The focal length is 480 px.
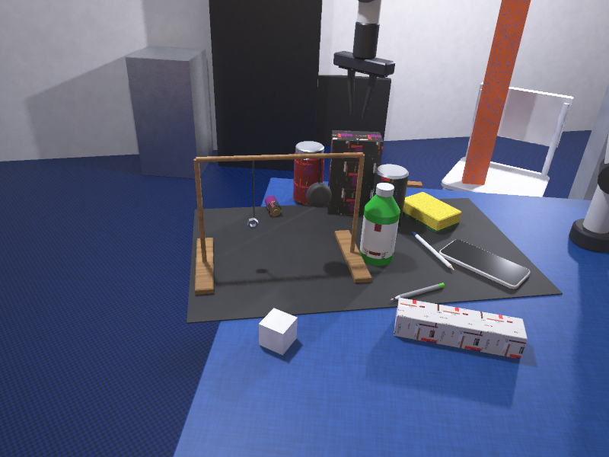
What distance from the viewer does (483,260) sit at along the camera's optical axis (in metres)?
0.89

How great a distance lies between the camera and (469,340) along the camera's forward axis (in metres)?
0.69

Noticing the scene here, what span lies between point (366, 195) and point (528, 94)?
66.40 inches

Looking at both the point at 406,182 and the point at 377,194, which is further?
the point at 406,182

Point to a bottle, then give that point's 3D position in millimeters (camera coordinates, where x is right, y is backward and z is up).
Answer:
(380, 227), at (132, -835, 2)

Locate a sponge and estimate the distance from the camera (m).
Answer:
[431,212], 0.990 m

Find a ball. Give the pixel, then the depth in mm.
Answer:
(319, 195), 795 mm

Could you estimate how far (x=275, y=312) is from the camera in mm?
697

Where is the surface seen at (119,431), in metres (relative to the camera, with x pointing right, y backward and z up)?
(-0.610, -1.588, -0.671)

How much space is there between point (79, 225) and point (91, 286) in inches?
24.11

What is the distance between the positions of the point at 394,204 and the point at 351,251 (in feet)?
0.40

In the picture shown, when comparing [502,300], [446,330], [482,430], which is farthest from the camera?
[502,300]

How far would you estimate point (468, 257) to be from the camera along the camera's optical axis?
895mm

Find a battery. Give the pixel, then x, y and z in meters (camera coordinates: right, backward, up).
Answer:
(272,206), at (-0.066, -1.006, 0.047)

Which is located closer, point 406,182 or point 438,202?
point 406,182

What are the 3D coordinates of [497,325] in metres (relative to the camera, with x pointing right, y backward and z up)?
(0.278, -0.691, -0.140)

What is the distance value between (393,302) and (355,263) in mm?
108

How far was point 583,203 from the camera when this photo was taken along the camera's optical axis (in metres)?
1.13

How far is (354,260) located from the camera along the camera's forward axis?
86.5 centimetres

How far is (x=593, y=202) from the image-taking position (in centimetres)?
93.6

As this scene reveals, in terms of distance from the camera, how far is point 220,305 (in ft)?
2.51
